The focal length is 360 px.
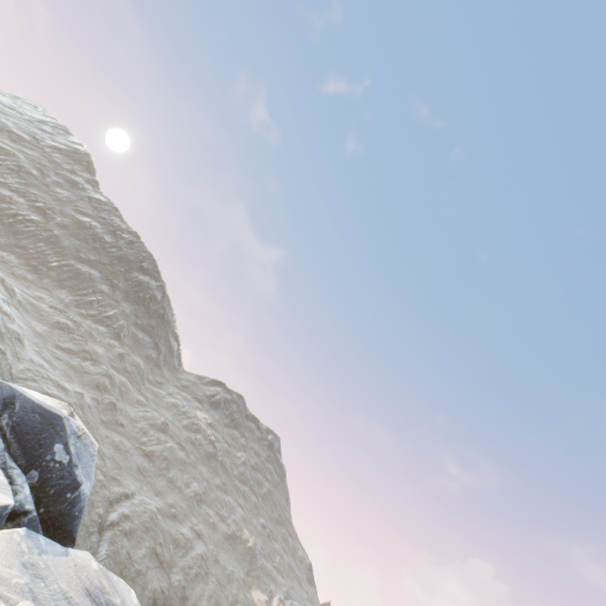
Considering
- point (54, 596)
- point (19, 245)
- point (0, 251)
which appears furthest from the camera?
point (19, 245)

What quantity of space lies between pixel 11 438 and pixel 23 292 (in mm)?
50978

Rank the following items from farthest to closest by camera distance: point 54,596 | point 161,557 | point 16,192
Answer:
point 16,192
point 161,557
point 54,596

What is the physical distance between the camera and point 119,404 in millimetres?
52769

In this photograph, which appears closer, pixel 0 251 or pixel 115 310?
pixel 0 251

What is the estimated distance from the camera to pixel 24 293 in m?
54.0

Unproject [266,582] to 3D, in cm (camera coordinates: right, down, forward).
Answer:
(-565, 4319, 5544)

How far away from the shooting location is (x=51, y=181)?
8006 cm

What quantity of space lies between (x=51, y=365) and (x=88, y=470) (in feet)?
111

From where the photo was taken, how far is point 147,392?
70012 mm

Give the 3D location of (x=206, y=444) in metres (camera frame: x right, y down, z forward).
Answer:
(-19.97, 29.31, 74.12)

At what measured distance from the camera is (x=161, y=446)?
2176 inches

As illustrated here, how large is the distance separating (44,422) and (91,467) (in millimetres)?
2941

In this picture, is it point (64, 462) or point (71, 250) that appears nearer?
point (64, 462)

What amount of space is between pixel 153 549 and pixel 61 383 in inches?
768

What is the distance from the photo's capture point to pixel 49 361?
43.2 m

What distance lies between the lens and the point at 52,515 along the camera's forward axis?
45.1 feet

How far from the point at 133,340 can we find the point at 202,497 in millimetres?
38122

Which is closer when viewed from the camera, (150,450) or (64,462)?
(64,462)

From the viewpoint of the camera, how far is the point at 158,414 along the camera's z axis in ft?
215

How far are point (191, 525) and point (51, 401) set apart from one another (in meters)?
38.4

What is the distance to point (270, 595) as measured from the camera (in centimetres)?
5289

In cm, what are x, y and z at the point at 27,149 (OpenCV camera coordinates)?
(-6184, -3438, 8028)
